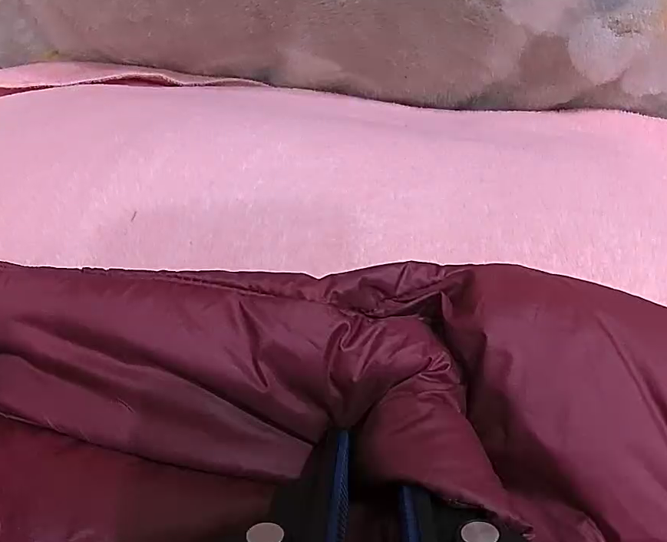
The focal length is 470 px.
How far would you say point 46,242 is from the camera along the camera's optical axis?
16.4 centimetres

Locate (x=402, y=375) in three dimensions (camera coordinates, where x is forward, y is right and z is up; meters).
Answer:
(0.107, 0.016, -0.024)

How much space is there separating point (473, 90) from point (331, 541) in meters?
0.250

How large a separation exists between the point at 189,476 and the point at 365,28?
0.217m

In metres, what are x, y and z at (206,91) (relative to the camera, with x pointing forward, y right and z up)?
(0.255, -0.074, 0.104)

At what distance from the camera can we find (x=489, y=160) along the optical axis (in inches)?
8.10

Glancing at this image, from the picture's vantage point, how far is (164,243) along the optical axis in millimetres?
161

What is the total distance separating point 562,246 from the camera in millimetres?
161

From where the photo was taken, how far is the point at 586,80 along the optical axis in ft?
0.769

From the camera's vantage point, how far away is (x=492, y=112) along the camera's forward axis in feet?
0.842

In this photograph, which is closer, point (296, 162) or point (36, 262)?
point (36, 262)

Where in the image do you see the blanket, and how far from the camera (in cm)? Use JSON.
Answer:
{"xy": [298, 178], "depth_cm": 18.7}

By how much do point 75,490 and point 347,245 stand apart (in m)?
0.112

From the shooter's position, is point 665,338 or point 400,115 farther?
point 400,115

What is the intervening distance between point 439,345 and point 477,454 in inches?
1.14

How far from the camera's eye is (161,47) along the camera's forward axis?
0.839 feet

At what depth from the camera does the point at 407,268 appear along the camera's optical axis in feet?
0.408

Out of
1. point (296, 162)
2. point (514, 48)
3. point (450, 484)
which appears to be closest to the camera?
point (450, 484)
